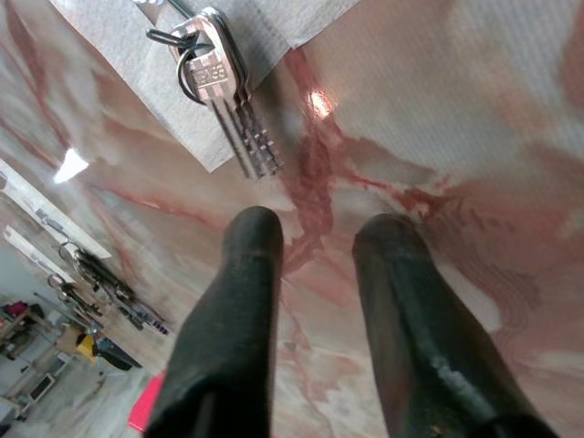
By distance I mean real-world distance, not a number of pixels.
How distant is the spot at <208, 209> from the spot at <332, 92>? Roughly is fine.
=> around 91 mm
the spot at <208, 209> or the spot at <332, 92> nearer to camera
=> the spot at <332, 92>
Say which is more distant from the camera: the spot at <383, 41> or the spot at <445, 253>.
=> the spot at <445, 253>
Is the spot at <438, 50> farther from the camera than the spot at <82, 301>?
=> nope
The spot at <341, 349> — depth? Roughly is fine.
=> around 193 mm
